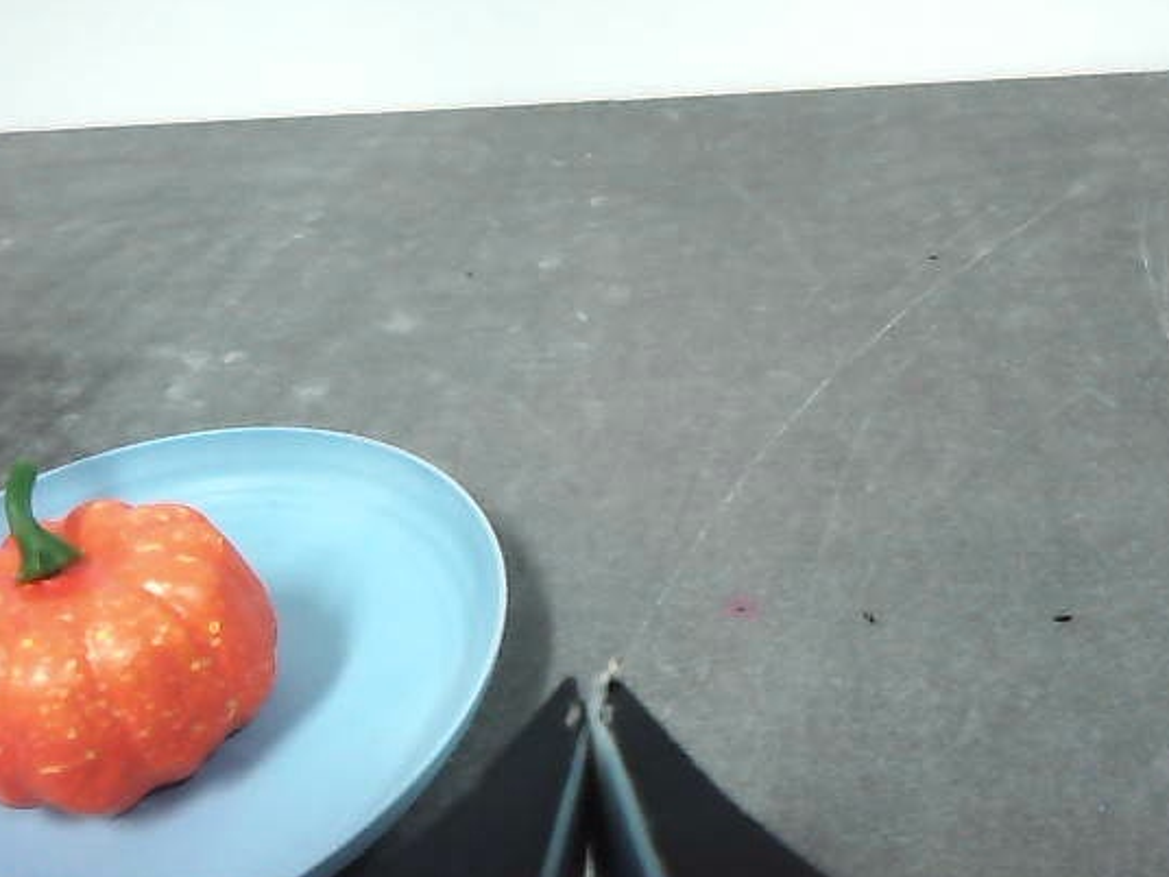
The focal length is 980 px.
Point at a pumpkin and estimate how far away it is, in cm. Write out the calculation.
Location: (94, 649)
Endpoints: (64, 573), (164, 786)
Apparent size = sqrt((164 - 64)**2 + (786 - 573)**2) = 235 px
Real size ~ 5.7 cm
Depth = focal length * real size / apparent size = 980 * 5.7 / 235 = 23.8 cm
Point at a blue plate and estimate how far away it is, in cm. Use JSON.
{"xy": [389, 649], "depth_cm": 29.0}
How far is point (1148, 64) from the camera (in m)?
0.674
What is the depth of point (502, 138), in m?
0.670
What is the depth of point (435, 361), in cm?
43.1
